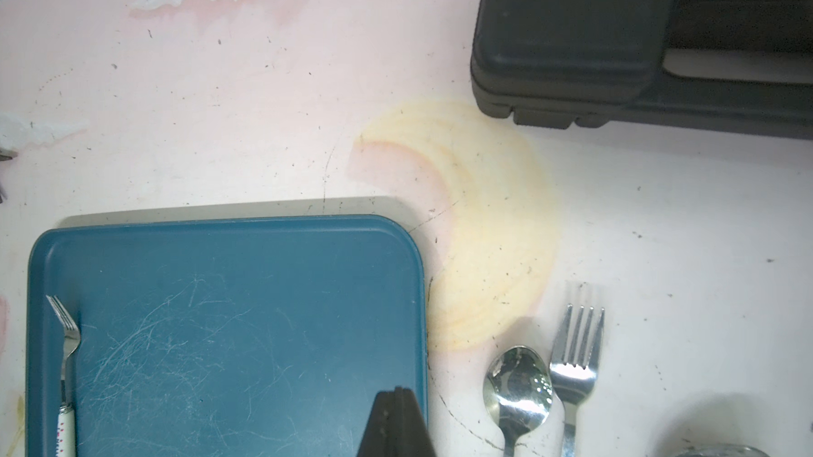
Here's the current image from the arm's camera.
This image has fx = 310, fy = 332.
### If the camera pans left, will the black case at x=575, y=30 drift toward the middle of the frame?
no

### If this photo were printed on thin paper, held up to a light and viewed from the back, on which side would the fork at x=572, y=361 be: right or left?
left

